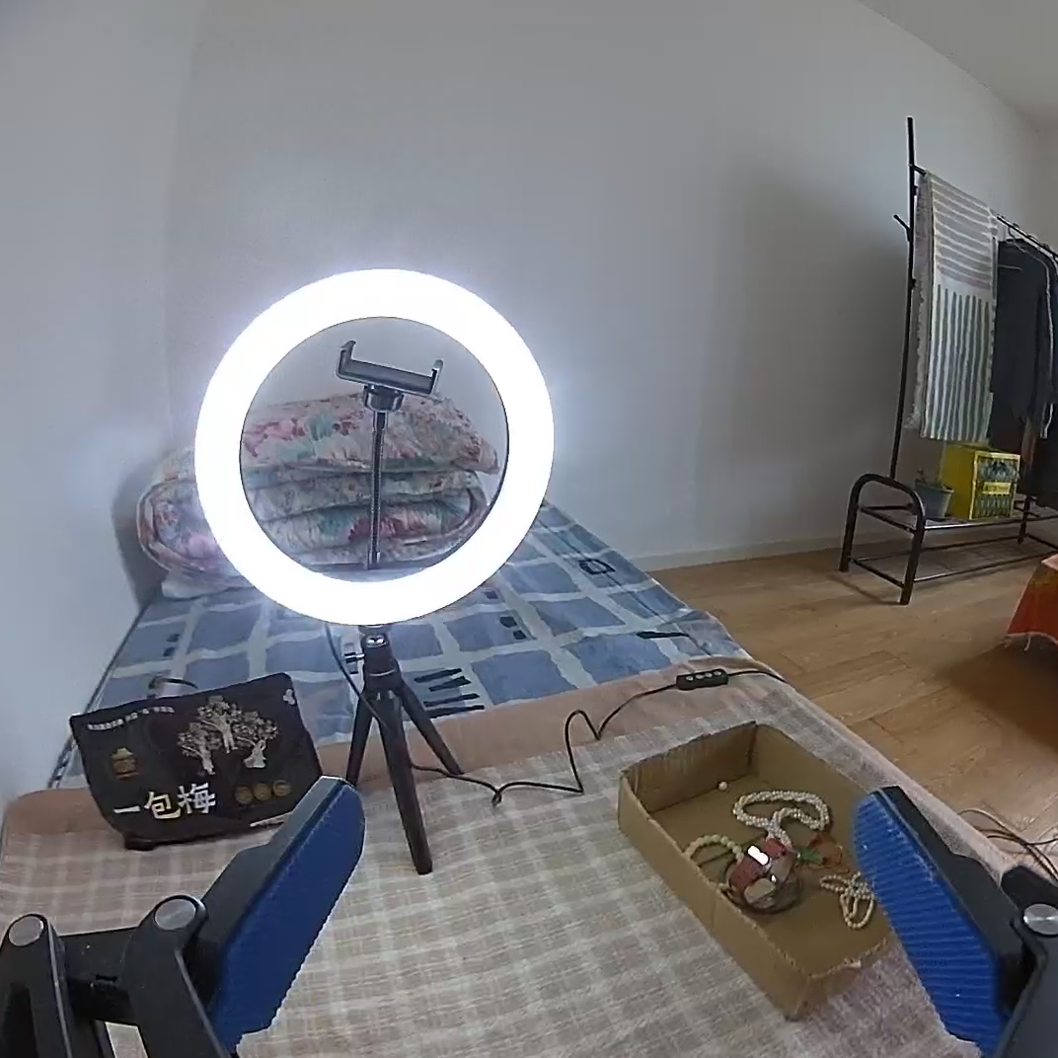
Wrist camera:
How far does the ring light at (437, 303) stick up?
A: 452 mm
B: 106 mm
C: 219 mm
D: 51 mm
A: 452 mm
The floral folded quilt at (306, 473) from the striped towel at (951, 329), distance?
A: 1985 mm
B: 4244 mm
A: 1985 mm
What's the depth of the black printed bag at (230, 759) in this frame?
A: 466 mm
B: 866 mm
A: 466 mm
